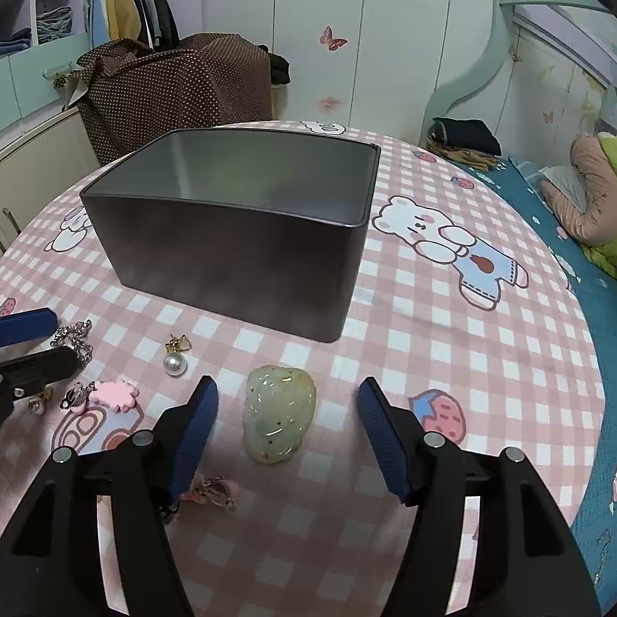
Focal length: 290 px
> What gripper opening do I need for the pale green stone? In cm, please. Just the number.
2.8
